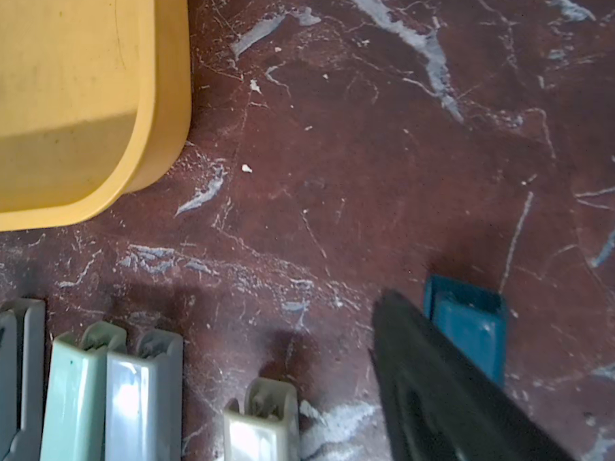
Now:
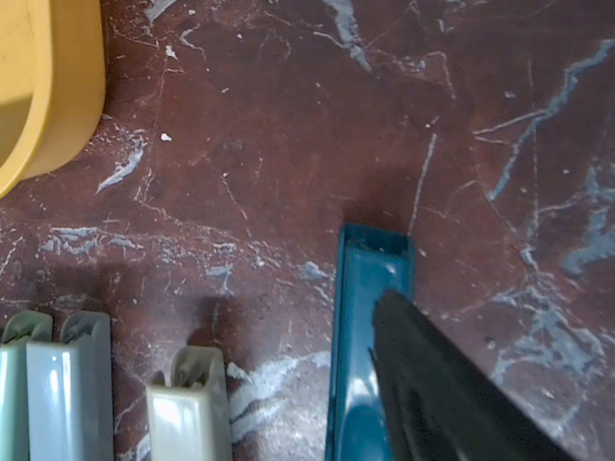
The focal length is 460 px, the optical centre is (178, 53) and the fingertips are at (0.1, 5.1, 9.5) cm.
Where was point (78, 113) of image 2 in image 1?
[169, 137]
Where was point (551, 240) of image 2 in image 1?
out of view
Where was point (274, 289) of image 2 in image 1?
[352, 331]
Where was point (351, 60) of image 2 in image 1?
[442, 109]
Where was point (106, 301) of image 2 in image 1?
[179, 323]
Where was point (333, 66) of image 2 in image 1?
[422, 113]
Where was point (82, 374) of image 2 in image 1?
[158, 391]
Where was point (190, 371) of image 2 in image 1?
[264, 403]
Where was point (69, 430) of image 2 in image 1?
[144, 443]
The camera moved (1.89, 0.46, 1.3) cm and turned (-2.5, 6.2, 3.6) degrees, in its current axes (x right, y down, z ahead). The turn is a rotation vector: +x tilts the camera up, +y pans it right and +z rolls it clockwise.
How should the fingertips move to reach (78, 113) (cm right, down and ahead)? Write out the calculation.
In image 1: (169, 137)
Lens distortion: small
Corrected for the turn = (169, 137) rotated by (2.5, -6.2, -3.6) degrees = (124, 119)
Disparity in x = 124 − 78 = 46 px
Pixels from centre = 124 − 178 = -54 px
Depth = (focal length × move right − pixels from centre × move ahead) ÷ disparity = (460 × 1.89 − (-54) × 1.3) ÷ 46 = (869.4 − (-70.2)) ÷ 46 = 939.6 ÷ 46 = 20.4 cm
Right of the camera ≈ -4.4 cm
Down from the camera ≈ 2.5 cm
From the fingertips = (right, down, depth) − fingertips = (-4.4, 2.5, 20.4) − (0.1, 5.1, 9.5) = (-4.5, -2.6, 10.9) cm
Between the fingers? no
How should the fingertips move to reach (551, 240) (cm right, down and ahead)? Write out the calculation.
In image 1: out of view, so can't triangulate
Depth ≈ 16.8 cm
Right of the camera ≈ 13.7 cm
Down from the camera ≈ 6.4 cm
From the fingertips = (right, down, depth) − fingertips = (13.7, 6.4, 16.8) − (0.1, 5.1, 9.5) = (13.6, 1.3, 7.3) cm
Between the fingers? no
